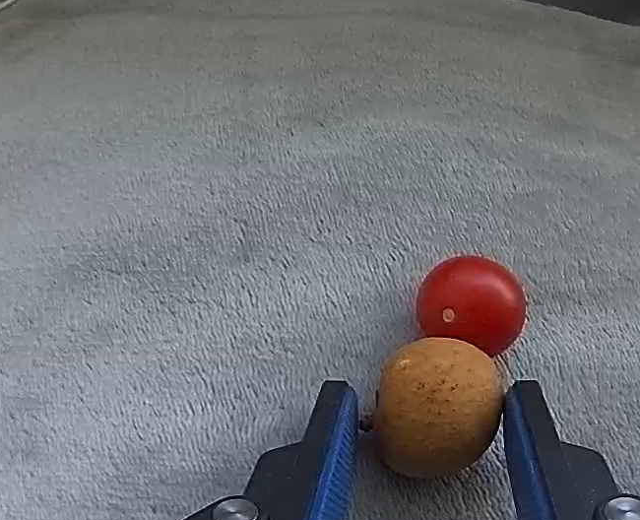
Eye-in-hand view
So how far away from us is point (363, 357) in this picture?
~5.5in
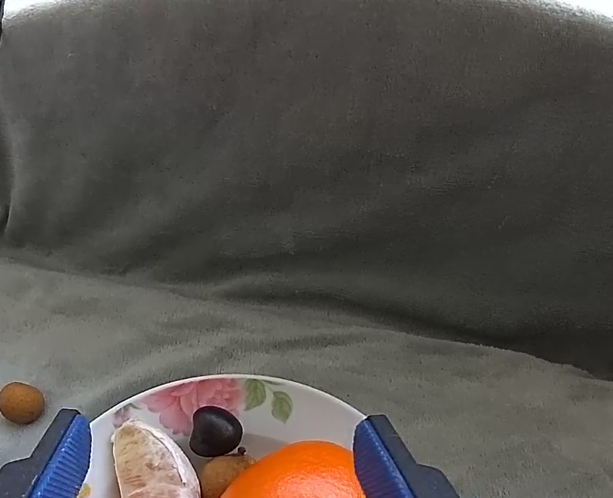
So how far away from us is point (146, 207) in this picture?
~11.8in
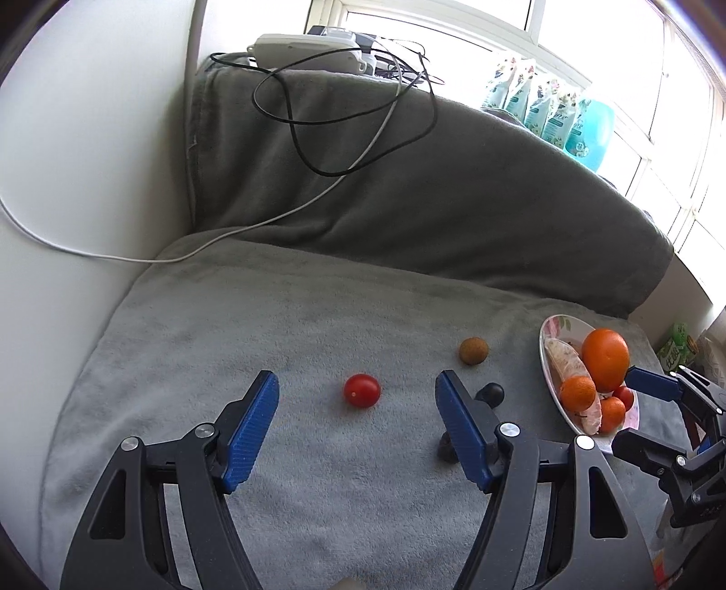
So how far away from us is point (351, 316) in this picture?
~9.6in
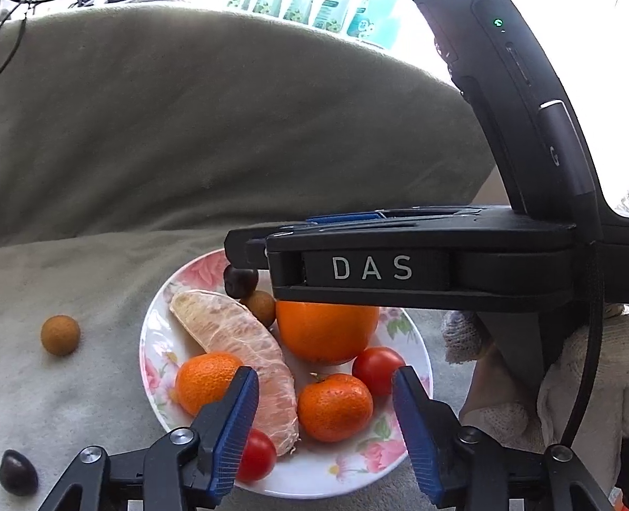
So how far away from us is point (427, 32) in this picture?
~20.1in
